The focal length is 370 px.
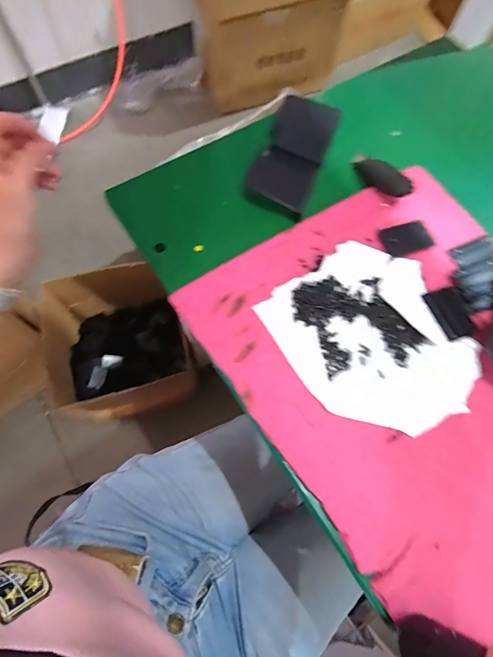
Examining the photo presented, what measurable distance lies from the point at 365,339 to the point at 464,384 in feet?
0.316

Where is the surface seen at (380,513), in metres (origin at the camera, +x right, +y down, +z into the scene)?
(0.110, 0.151, 0.303)

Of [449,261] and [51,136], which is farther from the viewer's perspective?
[51,136]

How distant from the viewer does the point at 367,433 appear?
12.76 inches

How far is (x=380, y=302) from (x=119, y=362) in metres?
0.829

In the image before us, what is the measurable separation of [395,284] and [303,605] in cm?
41.0

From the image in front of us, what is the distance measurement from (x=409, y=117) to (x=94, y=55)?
1356 mm

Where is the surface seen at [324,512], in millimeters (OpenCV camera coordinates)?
(65, 153, 308)

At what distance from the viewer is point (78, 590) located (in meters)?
0.272

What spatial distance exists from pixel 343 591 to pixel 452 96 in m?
0.708

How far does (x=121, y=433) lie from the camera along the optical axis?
1.077 metres

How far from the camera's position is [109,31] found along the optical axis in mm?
1301

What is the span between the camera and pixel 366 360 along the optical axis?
34.6cm

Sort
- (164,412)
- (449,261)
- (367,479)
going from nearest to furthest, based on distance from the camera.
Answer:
(367,479) < (449,261) < (164,412)

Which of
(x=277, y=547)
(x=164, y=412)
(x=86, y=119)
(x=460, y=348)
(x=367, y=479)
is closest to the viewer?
(x=367, y=479)

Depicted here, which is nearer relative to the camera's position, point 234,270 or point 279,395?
point 279,395

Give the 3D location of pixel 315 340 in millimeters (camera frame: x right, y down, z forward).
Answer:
(65, 12, 350)

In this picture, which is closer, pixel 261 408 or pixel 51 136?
pixel 261 408

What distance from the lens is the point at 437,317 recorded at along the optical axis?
0.361m

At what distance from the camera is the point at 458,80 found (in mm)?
534

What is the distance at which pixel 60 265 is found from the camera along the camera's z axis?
4.032 feet

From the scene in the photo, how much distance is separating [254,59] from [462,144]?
1.164 m

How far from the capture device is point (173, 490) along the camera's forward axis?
0.496m
